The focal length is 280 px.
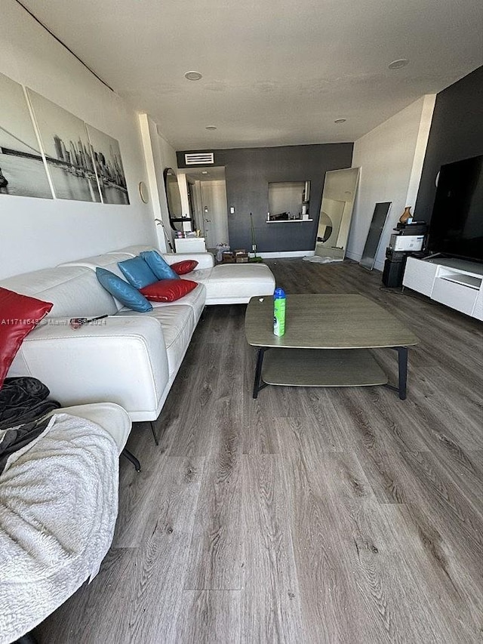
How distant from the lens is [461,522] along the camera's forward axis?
40.5 inches

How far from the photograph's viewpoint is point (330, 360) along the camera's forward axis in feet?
6.39

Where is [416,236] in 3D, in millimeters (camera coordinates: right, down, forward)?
(2279, -1112, 3713)

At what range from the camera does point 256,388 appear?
1.73 meters

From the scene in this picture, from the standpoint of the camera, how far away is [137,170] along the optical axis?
3.91 m

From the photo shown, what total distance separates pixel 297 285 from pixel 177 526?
3.72 meters

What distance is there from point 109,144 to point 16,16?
1.20m

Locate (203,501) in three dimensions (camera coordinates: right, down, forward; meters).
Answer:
(-0.15, 0.72, 1.14)

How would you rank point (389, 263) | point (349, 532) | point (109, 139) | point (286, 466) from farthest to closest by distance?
1. point (389, 263)
2. point (109, 139)
3. point (286, 466)
4. point (349, 532)

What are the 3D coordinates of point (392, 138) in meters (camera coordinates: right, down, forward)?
(2.47, -2.99, 4.65)

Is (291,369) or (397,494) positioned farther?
(291,369)

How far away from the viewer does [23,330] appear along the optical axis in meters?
1.06

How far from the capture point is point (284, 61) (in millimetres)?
2750

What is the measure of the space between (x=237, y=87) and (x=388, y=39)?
156 cm

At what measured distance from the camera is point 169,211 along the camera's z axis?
518 cm

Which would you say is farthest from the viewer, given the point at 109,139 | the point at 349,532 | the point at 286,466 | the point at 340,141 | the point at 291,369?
the point at 340,141

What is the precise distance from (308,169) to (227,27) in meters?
4.49

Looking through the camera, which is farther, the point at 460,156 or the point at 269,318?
the point at 460,156

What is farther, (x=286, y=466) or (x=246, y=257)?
(x=246, y=257)

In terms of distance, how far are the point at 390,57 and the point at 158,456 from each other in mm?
3945

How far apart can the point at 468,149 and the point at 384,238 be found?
1784 mm

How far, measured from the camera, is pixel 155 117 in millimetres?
4113

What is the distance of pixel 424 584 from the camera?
866mm
